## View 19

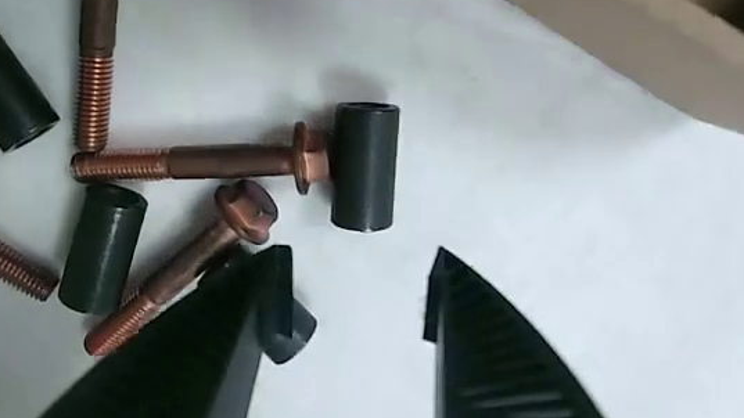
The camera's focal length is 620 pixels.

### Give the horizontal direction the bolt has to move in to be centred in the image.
right

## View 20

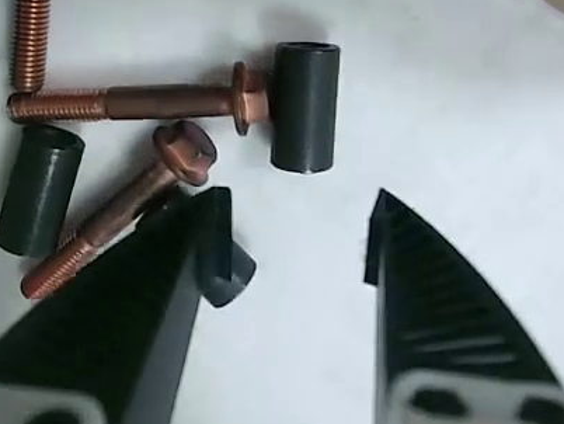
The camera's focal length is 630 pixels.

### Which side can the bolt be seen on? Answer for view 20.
left

